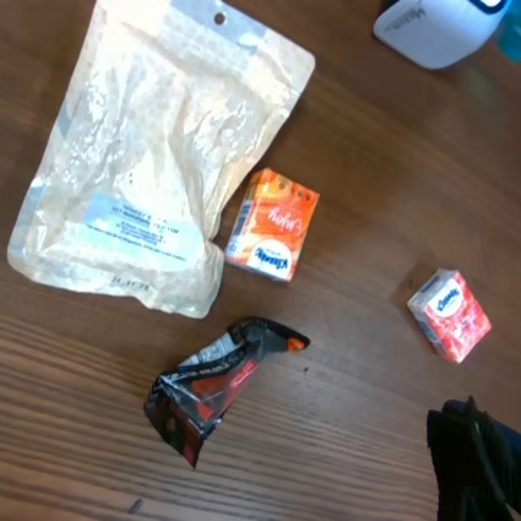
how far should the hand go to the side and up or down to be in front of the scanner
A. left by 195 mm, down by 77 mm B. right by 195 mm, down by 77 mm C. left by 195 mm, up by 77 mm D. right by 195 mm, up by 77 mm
D
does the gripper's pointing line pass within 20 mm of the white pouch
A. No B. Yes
A
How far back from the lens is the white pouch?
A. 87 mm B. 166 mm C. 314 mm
C
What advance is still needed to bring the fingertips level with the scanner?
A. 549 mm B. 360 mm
B
